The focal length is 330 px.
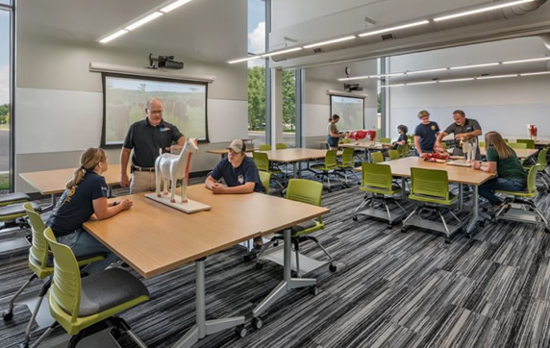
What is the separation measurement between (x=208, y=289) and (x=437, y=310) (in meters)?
1.82

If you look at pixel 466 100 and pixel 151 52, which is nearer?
pixel 151 52

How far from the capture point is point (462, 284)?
292 cm

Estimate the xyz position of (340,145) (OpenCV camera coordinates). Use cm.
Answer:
(182, -79, 916)

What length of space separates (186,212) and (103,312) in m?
0.91

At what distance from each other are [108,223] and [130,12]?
634 cm

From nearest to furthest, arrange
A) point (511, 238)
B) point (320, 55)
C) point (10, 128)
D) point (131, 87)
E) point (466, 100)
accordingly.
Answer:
point (511, 238), point (10, 128), point (131, 87), point (320, 55), point (466, 100)

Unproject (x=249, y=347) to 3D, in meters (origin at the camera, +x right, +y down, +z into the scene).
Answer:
(-0.16, 1.10, 2.09)

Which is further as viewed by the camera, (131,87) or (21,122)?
(131,87)

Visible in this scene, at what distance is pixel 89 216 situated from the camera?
2174 mm

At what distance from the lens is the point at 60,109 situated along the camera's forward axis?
6.04 meters

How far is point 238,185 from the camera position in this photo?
326cm

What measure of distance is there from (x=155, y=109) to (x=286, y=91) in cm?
731

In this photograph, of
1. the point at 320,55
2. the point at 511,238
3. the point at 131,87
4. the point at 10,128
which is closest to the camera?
the point at 511,238

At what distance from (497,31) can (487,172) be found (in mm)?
3485

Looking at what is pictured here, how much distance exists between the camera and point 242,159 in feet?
10.8

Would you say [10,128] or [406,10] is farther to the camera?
[406,10]

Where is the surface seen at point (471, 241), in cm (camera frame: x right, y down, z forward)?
(230, 79, 391)

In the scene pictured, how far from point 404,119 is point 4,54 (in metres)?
13.6

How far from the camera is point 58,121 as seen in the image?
6.06 metres

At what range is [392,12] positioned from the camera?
743cm

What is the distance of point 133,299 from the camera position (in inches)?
67.1

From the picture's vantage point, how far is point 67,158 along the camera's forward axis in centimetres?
623
